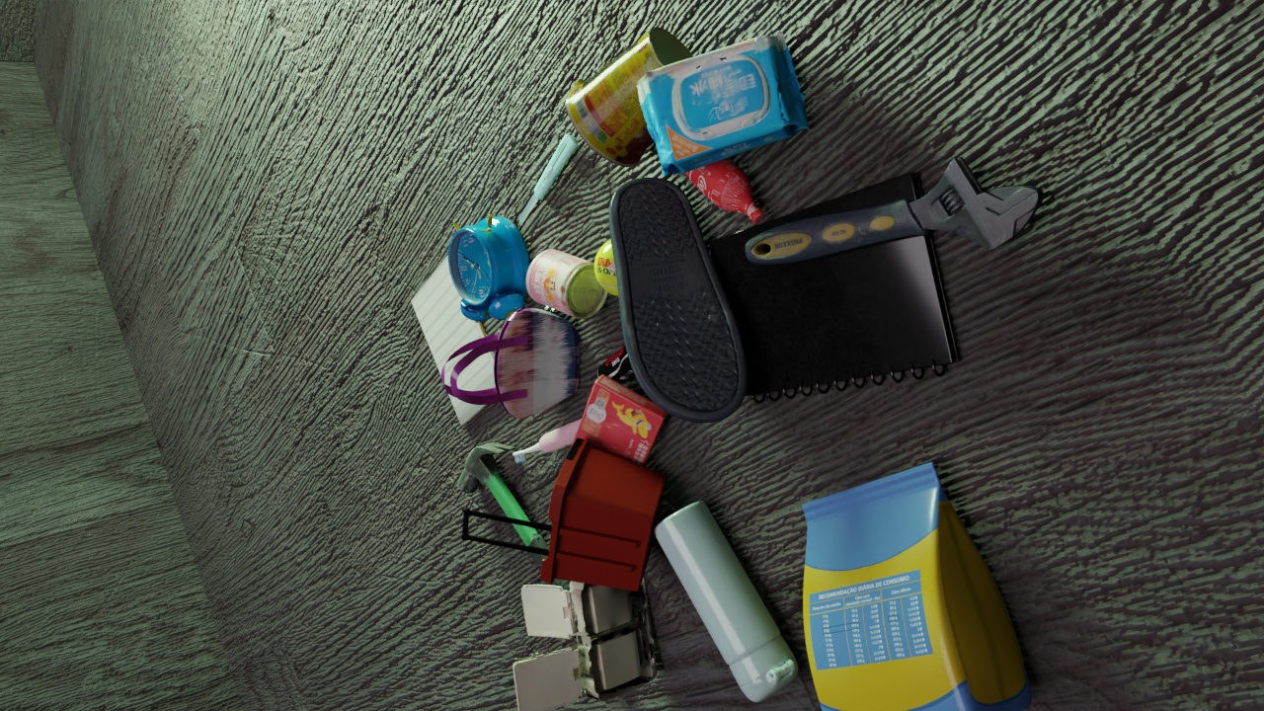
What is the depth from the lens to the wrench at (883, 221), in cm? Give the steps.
Edges: (751, 238), (1031, 218)
Real size parallel to the image plane ≈ 23.3 cm
Size in the image = √((1031 − 751)² + (238 − 218)²) = 281 px
Focal length ≈ 910 px
Distance = focal length × real size / size in the image = 910 × 23.3 / 281 = 75.5 cm
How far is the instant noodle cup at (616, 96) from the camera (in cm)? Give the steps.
Edges: (671, 33), (589, 145)
Real size parallel to the image plane ≈ 13.9 cm
Size in the image = √((671 − 589)² + (145 − 33)²) = 139 px
Distance = focal length × real size / size in the image = 910 × 13.9 / 139 = 91.0 cm
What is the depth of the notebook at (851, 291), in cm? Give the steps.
Edges: (732, 314), (940, 268)
Real size parallel to the image plane ≈ 19.4 cm
Size in the image = √((940 − 732)² + (314 − 268)²) = 213 px
Distance = focal length × real size / size in the image = 910 × 19.4 / 213 = 82.9 cm
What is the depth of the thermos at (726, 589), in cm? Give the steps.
Edges: (675, 512), (778, 691)
Real size parallel to the image plane ≈ 21.8 cm
Size in the image = √((778 − 675)² + (691 − 512)²) = 207 px
Distance = focal length × real size / size in the image = 910 × 21.8 / 207 = 95.8 cm
